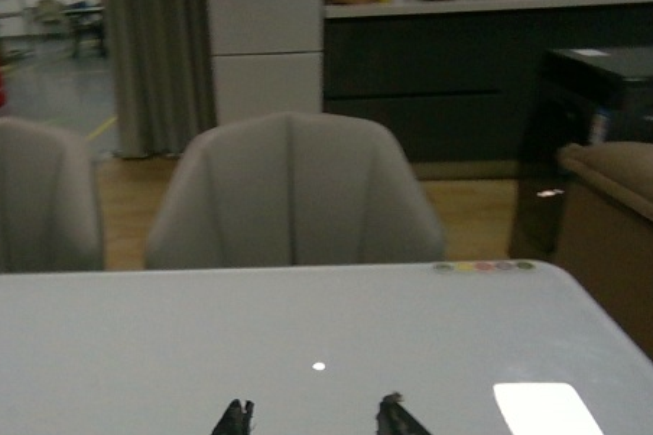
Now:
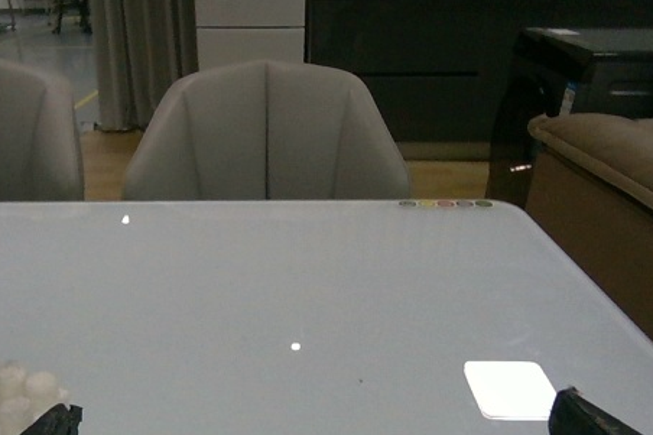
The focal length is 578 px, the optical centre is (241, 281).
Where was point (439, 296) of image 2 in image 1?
[485, 386]
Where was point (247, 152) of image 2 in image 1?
[271, 209]
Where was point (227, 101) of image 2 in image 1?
[249, 157]
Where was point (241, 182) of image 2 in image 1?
[266, 240]
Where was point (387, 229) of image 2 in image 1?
[423, 298]
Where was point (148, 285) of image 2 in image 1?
[174, 375]
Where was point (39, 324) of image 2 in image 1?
[62, 427]
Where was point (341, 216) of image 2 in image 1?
[373, 282]
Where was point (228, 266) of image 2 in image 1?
[257, 350]
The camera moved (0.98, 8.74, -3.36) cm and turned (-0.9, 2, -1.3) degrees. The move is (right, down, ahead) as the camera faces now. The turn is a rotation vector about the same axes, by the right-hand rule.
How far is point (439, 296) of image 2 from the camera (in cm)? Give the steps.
Same point in image 1: (485, 386)
Lens distortion: small
Corrected for the turn = (485, 386) rotated by (0.9, -2, 1.3) degrees = (459, 380)
Disparity in y = 380 - 296 = 84 px
Pixels from centre = 380 - 281 = 99 px
Depth = (focal length · move down - pixels from centre · move ahead) / disparity = (578 · 8.74 - 99 · (-3.36)) / 84 = (5051.72 - (-332.64)) / 84 = 5384.36 / 84 = 64.1 cm
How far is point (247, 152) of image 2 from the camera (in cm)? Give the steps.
Same point in image 1: (271, 209)
Lens distortion: small
Corrected for the turn = (271, 209) rotated by (0.9, -2, 1.3) degrees = (253, 200)
Disparity in y = 200 - 152 = 48 px
Pixels from centre = 200 - 281 = -81 px
Depth = (focal length · move down - pixels from centre · move ahead) / disparity = (578 · 8.74 - (-81) · (-3.36)) / 48 = (5051.72 - 272.16) / 48 = 4779.56 / 48 = 99.6 cm
